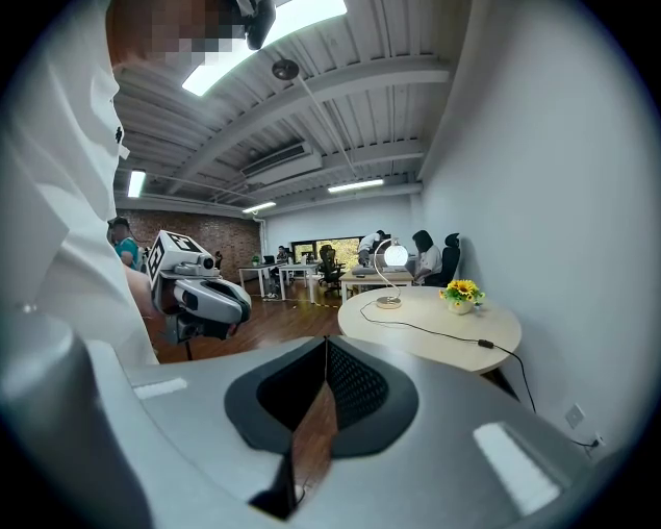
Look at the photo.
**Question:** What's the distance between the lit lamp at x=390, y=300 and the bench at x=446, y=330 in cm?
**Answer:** around 38.4 cm

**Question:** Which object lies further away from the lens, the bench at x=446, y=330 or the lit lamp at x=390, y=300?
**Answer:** the lit lamp

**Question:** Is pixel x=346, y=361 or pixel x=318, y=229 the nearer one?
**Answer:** pixel x=346, y=361

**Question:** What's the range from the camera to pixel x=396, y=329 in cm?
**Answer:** around 61.2 cm

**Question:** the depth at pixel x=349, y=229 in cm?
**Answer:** around 427.3 cm

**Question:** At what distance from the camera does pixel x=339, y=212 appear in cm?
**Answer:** around 430.1 cm

